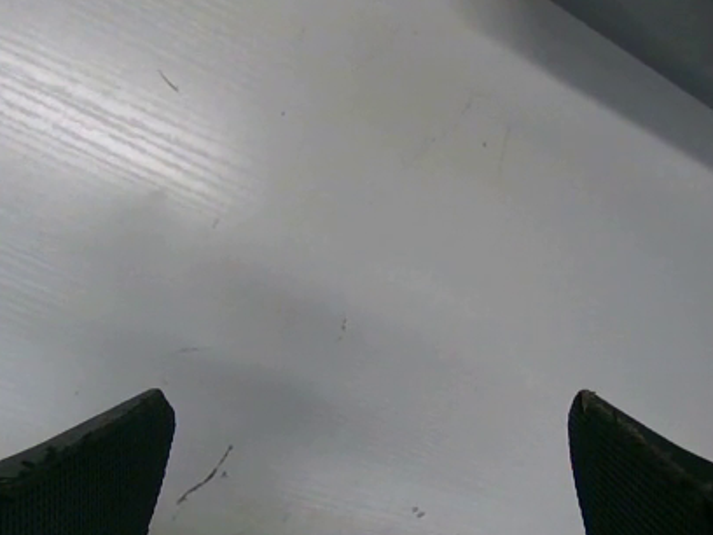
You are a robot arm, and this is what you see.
deeper of the spot at pixel (579,479) and the spot at pixel (602,221) ... the spot at pixel (602,221)
deeper of the spot at pixel (551,208) and the spot at pixel (147,324) ... the spot at pixel (551,208)
deeper of the spot at pixel (95,13) and the spot at pixel (712,91) ... the spot at pixel (712,91)
deeper of the spot at pixel (685,350) and the table located at (359,247) ... the spot at pixel (685,350)
the spot at pixel (602,221) → the table located at (359,247) length ... 15.1 centimeters
Distance (the spot at pixel (95,13), the spot at pixel (685,350)) ... 38.6 centimeters
